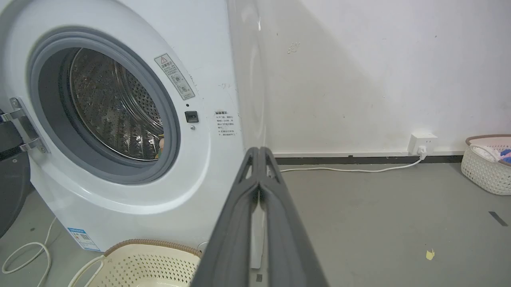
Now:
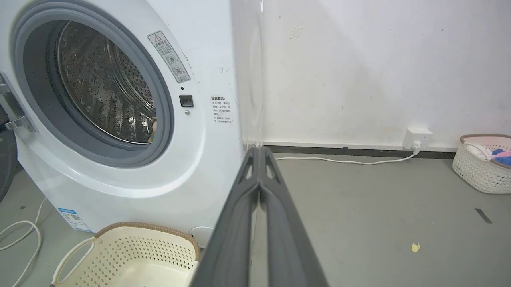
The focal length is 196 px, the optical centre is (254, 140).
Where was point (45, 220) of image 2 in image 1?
[54, 241]
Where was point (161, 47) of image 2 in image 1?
[167, 68]
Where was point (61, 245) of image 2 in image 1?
[70, 265]
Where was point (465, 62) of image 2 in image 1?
[462, 66]
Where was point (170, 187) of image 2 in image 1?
[178, 201]
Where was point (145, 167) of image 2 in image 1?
[153, 183]
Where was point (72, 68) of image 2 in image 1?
[83, 92]
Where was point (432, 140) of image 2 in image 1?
[438, 144]
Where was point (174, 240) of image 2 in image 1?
[182, 256]
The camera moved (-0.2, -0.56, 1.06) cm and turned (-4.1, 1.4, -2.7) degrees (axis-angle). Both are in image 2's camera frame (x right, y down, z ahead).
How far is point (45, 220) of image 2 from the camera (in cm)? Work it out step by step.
Match in image 1: (54, 241)
Lens distortion: too large to triangulate
Depth ≈ 70.9 cm
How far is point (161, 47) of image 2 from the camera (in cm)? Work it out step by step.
Match in image 1: (167, 68)
Lens distortion: small
Without the rotation = (167, 68) rotated by (4.1, -1.4, 2.7) degrees = (162, 46)
Parallax in x = 162 − 161 = 1 px, too small to triangulate
Depth ≈ 30.6 cm
